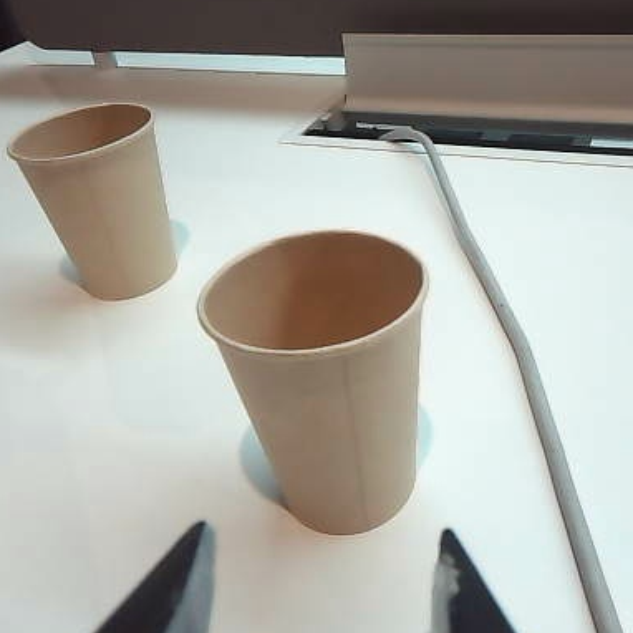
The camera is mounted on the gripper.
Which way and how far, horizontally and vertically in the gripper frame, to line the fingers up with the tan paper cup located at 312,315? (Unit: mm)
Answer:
Left: 25 millimetres / down: 92 millimetres
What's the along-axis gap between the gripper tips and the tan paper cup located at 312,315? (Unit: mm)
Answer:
173 millimetres
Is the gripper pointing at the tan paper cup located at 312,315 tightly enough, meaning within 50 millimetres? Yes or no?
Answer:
No
